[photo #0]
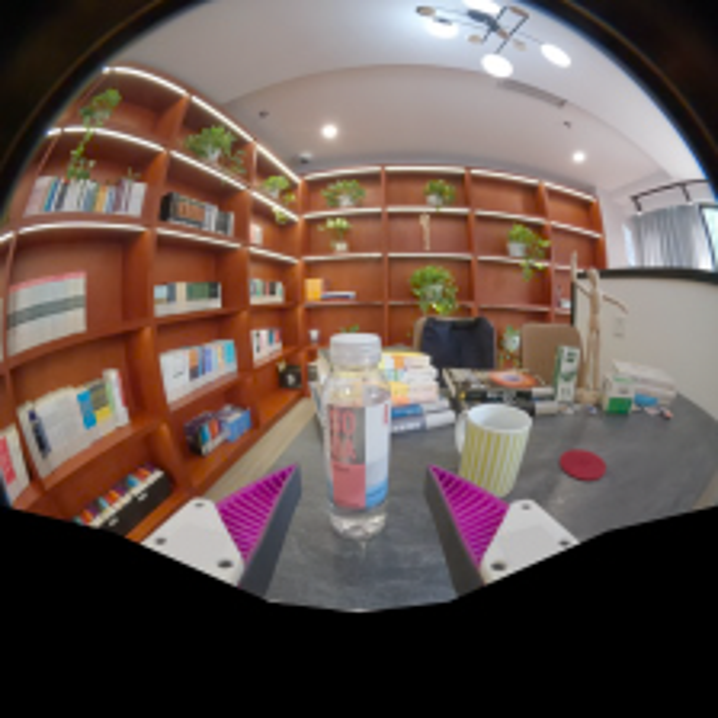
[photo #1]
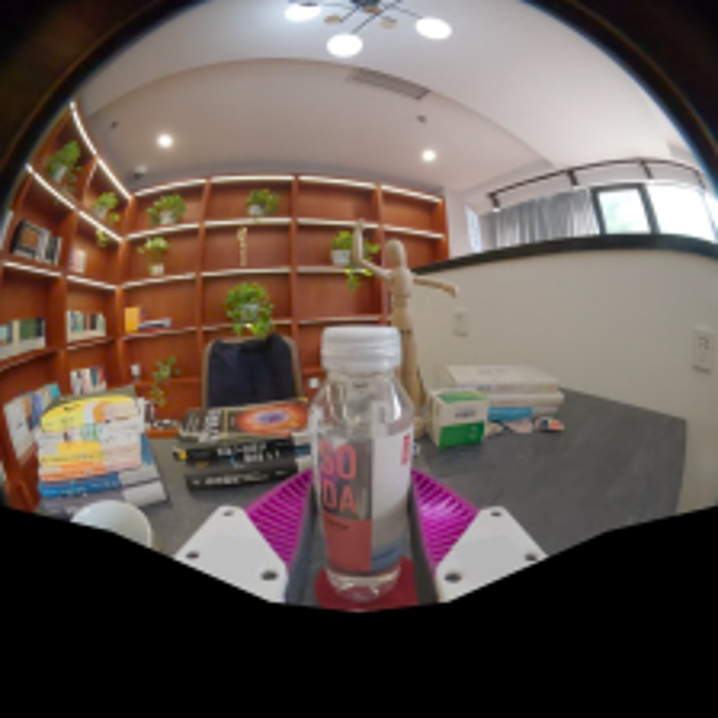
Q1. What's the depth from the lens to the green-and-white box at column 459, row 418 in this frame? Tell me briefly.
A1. I'd say 0.41 meters.

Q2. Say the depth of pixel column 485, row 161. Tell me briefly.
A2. 1.97 meters.

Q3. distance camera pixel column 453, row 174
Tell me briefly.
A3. It's roughly 2.30 meters from the lens.

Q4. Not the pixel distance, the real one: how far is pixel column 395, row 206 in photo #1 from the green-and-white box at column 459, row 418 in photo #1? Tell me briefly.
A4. approx 2.76 meters

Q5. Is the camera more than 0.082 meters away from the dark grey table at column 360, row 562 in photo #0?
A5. Yes.

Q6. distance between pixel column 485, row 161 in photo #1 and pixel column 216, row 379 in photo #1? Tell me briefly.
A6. They're about 2.80 meters apart.

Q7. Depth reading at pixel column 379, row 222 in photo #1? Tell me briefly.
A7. Roughly 2.41 meters from the viewpoint.

